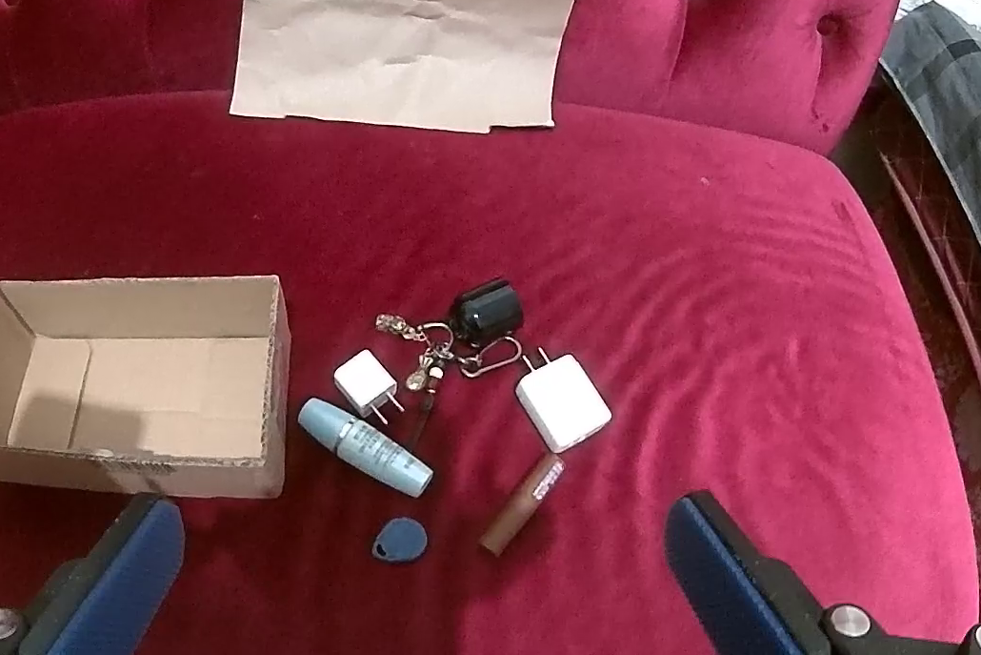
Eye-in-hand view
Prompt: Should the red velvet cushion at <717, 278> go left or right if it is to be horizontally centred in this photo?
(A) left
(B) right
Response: (A)

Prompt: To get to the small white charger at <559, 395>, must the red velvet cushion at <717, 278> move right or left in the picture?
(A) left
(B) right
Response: (A)

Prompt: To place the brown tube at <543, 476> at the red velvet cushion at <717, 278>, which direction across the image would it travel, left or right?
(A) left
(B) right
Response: (B)

